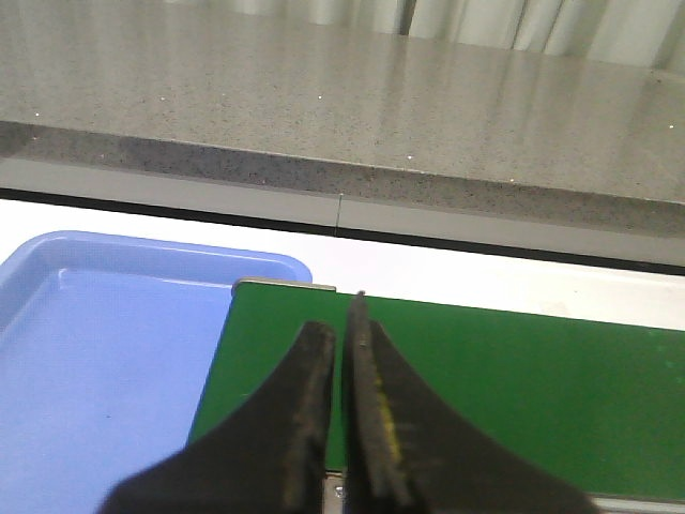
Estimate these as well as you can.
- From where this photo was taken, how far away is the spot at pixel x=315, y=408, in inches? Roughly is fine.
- approx. 3 in
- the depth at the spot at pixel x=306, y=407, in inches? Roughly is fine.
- approx. 3 in
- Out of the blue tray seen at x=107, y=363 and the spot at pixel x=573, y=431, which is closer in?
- the spot at pixel x=573, y=431
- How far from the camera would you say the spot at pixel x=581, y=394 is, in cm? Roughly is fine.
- approx. 35 cm
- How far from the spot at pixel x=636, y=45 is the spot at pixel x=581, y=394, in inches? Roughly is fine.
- approx. 38 in
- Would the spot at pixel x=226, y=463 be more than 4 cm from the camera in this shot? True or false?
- true
